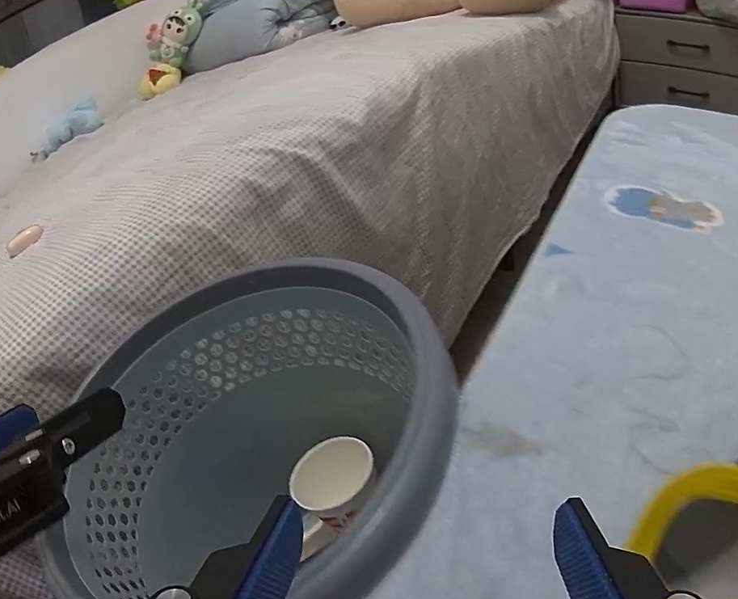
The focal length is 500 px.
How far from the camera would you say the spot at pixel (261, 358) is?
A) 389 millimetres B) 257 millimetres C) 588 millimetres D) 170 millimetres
A
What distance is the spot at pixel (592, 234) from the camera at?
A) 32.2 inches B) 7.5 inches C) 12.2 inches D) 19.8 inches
C
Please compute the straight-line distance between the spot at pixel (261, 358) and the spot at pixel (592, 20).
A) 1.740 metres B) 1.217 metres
B
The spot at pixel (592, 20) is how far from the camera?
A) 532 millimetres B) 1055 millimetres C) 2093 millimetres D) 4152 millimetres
B
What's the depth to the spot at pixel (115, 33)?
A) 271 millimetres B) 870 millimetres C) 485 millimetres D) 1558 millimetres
D
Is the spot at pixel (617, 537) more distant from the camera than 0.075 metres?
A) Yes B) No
A
